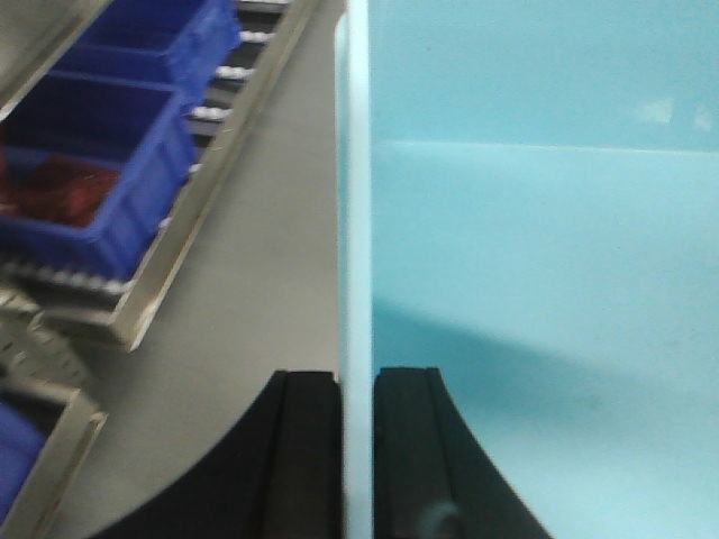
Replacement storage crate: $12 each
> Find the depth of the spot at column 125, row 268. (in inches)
Estimated at 43.2 in.
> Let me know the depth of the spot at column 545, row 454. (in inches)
7.9 in or so.
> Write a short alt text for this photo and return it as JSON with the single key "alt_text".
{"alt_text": "Close view of a smooth pale blue surface with a raised edge, dark gripper fingers below, and blurry blue crates on the left."}
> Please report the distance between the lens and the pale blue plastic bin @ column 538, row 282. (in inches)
It's about 8.2 in away.
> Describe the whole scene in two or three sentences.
A smooth, pale blue plastic surface with a raised vertical edge fills the right side of the view, with dark gripper fingers at the bottom. On the left, out of focus, deep blue crates sit on a metal-framed track that looks like a conveyor, and one crate holds something dark red. A plain grey floor lies between them.
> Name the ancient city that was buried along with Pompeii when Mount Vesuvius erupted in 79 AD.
Herculaneum was buried along with Pompeii in that eruption.
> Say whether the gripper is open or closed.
Nearly closed, with a narrow gap
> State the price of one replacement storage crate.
$12
